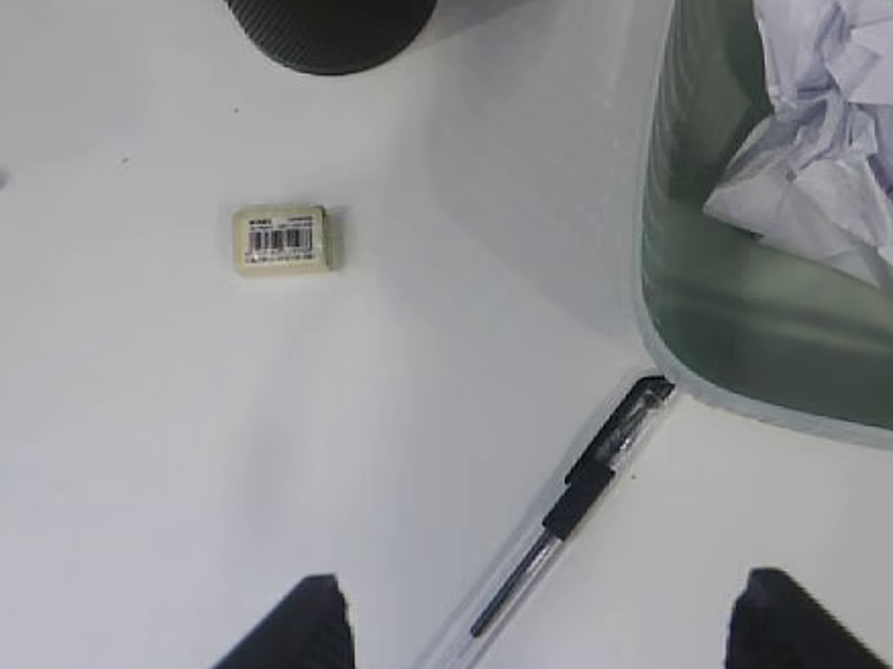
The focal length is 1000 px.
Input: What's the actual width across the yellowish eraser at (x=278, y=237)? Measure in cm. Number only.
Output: 2.4
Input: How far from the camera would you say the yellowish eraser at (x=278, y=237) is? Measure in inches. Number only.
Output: 14.0
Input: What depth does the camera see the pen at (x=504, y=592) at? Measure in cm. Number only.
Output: 34.8
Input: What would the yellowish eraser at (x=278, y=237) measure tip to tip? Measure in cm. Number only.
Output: 3.4
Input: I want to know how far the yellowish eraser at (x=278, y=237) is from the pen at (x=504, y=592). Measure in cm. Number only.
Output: 14.8
